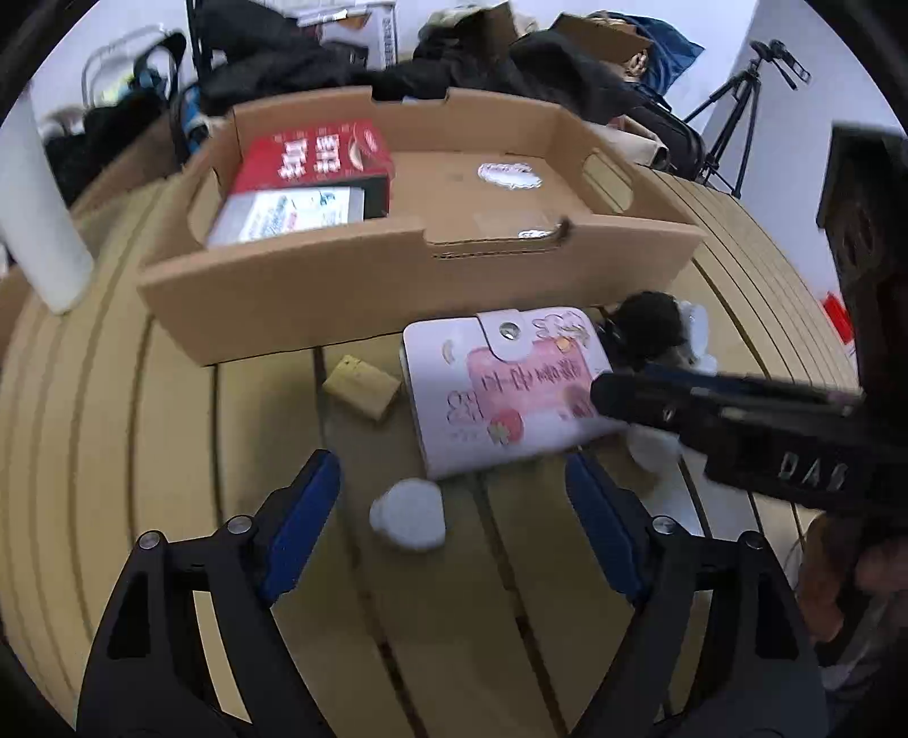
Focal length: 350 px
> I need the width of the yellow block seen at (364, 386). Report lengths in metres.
Roughly 0.021 metres.
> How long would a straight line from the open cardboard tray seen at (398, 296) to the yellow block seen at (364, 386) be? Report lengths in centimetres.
They're about 4.3 centimetres apart.
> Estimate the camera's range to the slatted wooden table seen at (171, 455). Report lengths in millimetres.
Looks like 124 millimetres.
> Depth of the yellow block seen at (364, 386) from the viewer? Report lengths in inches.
About 6.1 inches from the camera.
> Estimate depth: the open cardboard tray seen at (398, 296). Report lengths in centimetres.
15.2 centimetres or so.
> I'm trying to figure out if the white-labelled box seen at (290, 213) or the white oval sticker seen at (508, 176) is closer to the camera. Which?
The closer one is the white-labelled box.
